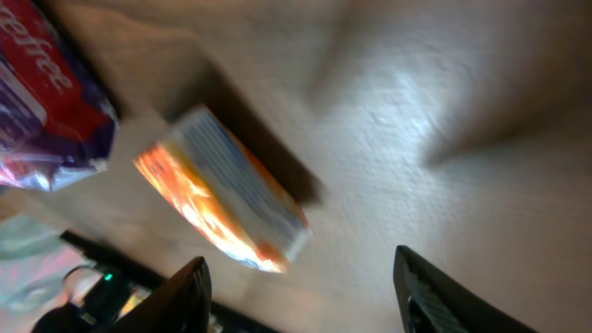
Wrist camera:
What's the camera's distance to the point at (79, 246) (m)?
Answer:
0.59 m.
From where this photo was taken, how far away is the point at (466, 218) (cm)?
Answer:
10 cm.
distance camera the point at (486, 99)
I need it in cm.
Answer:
7 cm.
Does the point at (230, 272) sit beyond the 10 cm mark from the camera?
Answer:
Yes.
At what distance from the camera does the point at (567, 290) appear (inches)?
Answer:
4 in.
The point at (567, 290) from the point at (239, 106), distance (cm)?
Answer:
14 cm.
